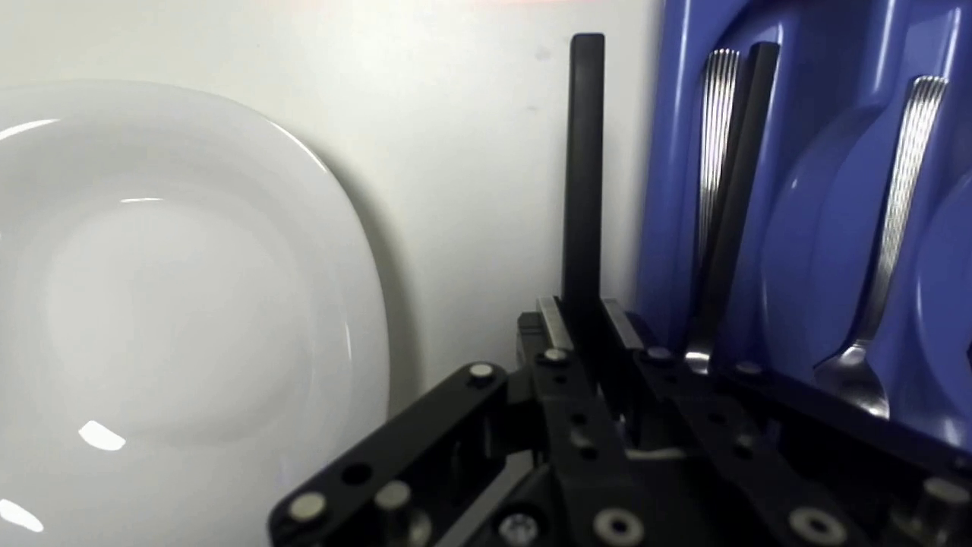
Q: Tell me the actual length of the flat black handle @ column 585, row 166.
A: around 0.090 m
Q: The compartmented blue plastic tray or the ribbed silver handle @ column 713, row 143: which one is nearer the camera?
A: the compartmented blue plastic tray
Q: Any idea how wide the flat black handle @ column 585, row 166 is?
A: around 0.012 m
